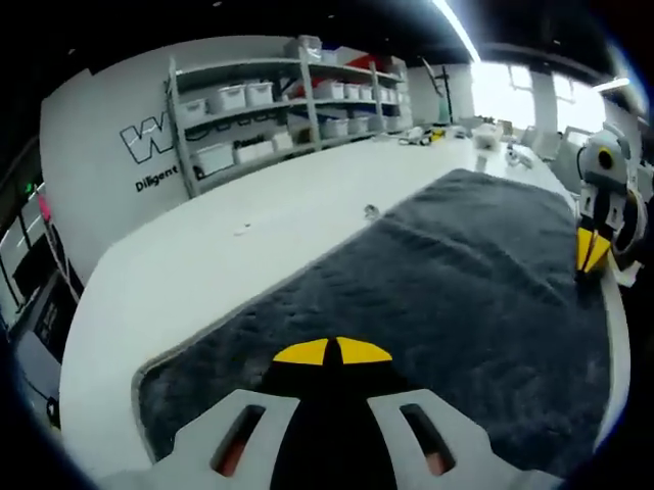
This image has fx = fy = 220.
What's the camera depth reading for pixel <348, 286>? Reply in plain English.
It's 0.6 feet away.
Am I right that pixel <507, 261> is closer to the camera than pixel <207, 85>, or not?
Yes.
What's nearer the camera in this picture, pixel <166, 117> or pixel <377, 251>? Reply in plain English.
It looks like pixel <377, 251> is nearer.
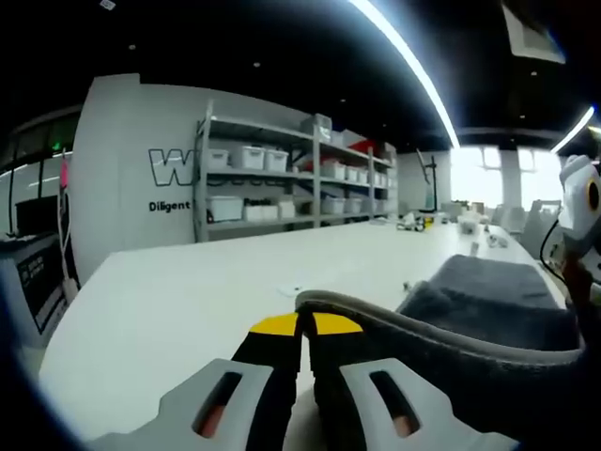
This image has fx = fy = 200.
What's the camera depth reading for pixel <395, 157>? Reply in plain English.
It's 16.8 feet away.
Am I right that pixel <239, 341> is closer to the camera than pixel <387, 277>, or not?
Yes.
What's nearer the camera in this picture, pixel <254, 111> or pixel <134, 258>? Reply in plain English.
It looks like pixel <134, 258> is nearer.
